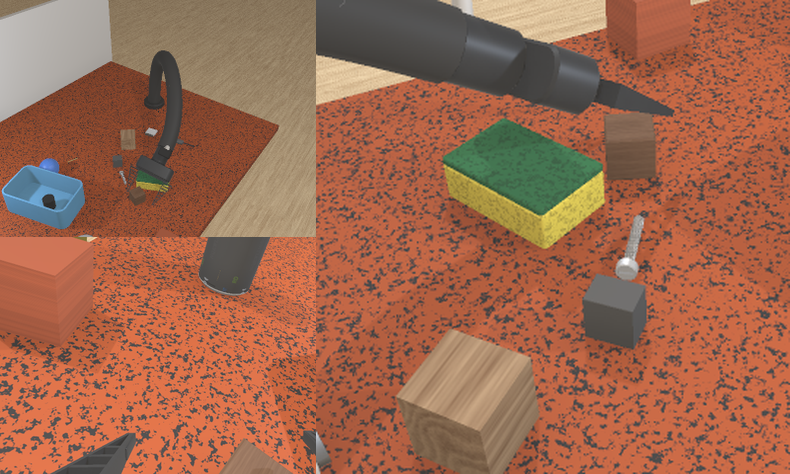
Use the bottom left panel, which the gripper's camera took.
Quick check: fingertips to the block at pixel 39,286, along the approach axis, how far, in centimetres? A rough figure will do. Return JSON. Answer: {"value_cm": 5}
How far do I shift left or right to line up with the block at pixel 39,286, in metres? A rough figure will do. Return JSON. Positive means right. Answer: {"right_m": -0.11}
